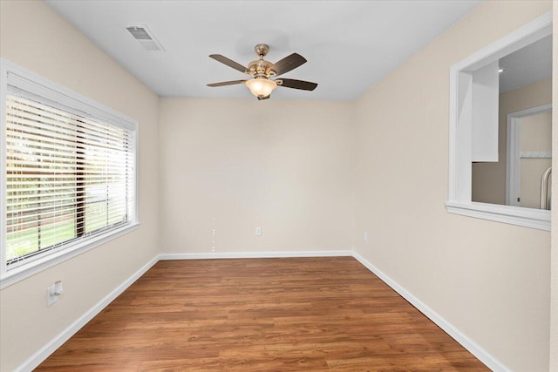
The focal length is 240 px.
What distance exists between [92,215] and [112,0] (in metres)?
1.84

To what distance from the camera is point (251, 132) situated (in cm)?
389

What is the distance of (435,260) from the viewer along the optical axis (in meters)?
2.19

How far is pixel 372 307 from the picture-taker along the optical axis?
2.44 m

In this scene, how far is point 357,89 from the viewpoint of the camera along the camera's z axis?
346 cm

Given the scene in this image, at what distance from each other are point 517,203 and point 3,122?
4.98 m

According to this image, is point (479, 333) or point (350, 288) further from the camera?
point (350, 288)

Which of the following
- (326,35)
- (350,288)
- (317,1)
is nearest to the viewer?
(317,1)

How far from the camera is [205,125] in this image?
3822 mm

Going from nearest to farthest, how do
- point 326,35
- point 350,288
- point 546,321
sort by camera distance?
point 546,321 → point 326,35 → point 350,288

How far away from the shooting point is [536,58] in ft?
7.86

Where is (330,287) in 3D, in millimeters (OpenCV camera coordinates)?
(600, 1190, 2871)

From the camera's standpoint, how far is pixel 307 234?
13.1 ft

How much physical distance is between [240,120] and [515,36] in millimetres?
3144

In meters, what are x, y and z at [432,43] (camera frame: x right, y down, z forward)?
(1.40, -1.30, 2.23)

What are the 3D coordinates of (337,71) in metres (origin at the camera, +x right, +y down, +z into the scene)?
(0.69, -1.35, 2.86)

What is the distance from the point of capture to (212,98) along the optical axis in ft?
12.5

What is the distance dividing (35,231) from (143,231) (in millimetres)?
1599

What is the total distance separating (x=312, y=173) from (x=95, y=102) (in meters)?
2.89

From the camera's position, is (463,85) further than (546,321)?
Yes

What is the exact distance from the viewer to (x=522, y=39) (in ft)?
4.89

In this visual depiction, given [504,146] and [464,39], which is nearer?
[464,39]

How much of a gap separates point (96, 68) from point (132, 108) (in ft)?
2.39
